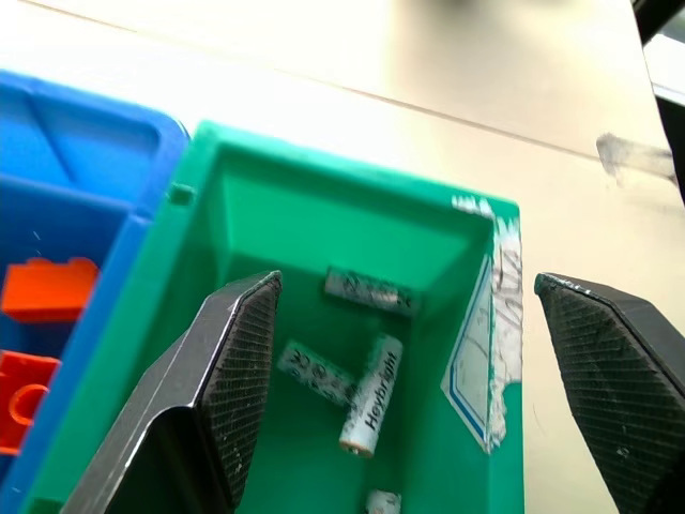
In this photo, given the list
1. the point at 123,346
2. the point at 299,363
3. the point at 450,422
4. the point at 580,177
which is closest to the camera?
the point at 123,346

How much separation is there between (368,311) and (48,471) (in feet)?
0.46

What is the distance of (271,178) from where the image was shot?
0.16 meters

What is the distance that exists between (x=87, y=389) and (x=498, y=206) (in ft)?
0.48

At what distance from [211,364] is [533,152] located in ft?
1.01

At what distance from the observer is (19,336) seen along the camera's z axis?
0.17 metres

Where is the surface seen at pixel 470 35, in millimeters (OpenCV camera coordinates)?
(114, -190, 359)

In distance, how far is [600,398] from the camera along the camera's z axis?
0.243 feet

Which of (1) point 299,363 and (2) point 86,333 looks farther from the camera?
(1) point 299,363

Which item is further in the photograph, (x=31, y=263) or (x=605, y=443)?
(x=31, y=263)

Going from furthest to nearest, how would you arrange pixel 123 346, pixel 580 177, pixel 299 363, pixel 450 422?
pixel 580 177 → pixel 299 363 → pixel 450 422 → pixel 123 346

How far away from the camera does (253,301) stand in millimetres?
78

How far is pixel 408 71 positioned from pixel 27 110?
0.829ft

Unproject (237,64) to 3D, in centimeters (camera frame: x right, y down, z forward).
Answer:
(-6.8, -13.0, 28.4)

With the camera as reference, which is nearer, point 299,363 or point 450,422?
point 450,422

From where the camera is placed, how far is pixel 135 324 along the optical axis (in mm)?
118

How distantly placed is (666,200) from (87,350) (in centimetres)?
38.6

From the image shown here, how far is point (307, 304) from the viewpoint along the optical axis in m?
0.20

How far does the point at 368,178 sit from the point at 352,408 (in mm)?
97

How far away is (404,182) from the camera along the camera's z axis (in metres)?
0.15

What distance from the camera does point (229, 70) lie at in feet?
0.92

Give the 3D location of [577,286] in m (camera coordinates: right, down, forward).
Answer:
(0.049, 0.006, 0.085)

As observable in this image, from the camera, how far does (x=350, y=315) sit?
0.21 meters
